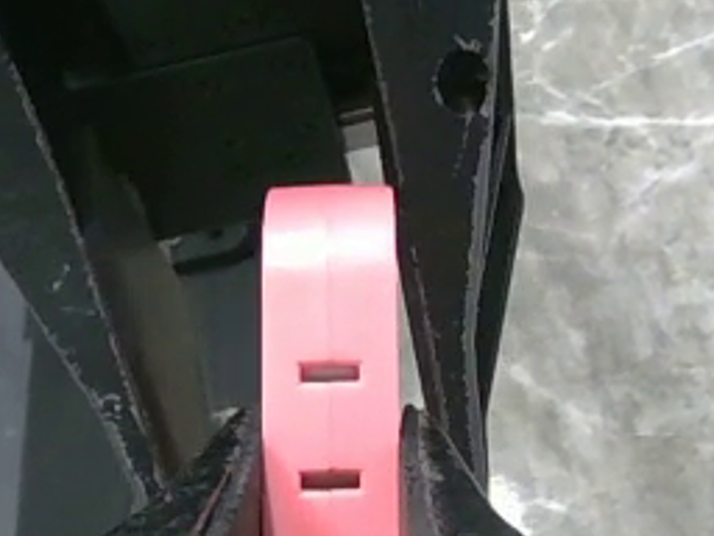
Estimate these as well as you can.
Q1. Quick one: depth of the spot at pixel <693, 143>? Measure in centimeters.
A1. 42.8

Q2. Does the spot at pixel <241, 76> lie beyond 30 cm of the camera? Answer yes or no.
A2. No.

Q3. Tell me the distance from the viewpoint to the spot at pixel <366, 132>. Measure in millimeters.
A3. 205

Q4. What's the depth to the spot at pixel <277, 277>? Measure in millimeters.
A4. 133

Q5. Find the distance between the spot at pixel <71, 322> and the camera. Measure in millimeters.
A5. 167

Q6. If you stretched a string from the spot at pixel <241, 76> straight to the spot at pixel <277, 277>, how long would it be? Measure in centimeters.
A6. 6.2

